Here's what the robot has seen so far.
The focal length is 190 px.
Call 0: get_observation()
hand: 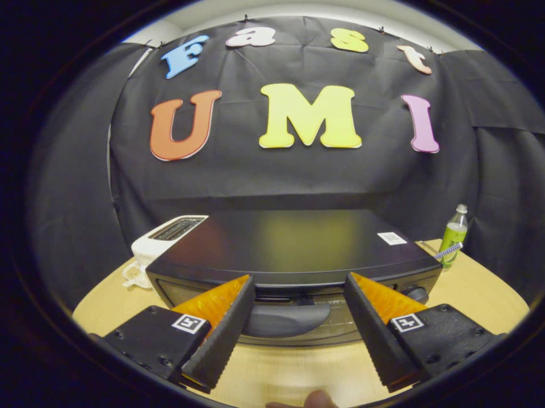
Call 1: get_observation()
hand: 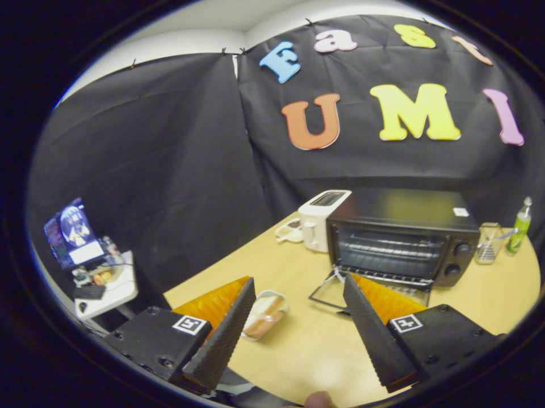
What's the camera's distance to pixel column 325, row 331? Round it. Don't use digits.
twenty-eight centimetres
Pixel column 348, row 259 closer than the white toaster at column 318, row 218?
yes
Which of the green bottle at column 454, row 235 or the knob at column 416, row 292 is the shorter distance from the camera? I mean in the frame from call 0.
the knob
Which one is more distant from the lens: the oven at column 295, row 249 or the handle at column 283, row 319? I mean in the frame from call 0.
the oven
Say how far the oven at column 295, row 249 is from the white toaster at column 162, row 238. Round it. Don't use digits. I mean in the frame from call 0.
twenty-eight centimetres
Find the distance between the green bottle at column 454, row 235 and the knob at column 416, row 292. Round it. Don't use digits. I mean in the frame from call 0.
thirty-one centimetres
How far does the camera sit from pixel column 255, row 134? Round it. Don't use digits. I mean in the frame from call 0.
fifty-eight centimetres
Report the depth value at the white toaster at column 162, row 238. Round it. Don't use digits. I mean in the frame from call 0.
thirty-two centimetres
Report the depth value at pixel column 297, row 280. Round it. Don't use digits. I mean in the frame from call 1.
forty-six centimetres
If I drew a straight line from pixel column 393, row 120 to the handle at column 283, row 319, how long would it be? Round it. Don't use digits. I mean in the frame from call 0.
seventy-seven centimetres
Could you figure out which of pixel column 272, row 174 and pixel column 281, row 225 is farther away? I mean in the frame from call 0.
pixel column 272, row 174
